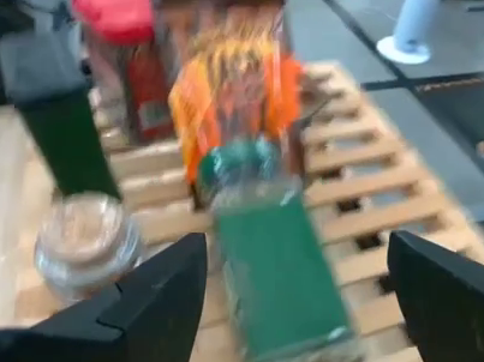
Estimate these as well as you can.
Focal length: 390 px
[request] If a robot misplaced the green-capped jar at pixel (x=276, y=267) onto the red-capped jar at pixel (x=126, y=62)'s location, which direction in the image fixes it, right or left?
[reply] right
[request] If the red-capped jar at pixel (x=126, y=62) were pushed toward the left edge of the photo, would it get horizontally farther from the green-capped jar at pixel (x=276, y=267)?
[reply] yes
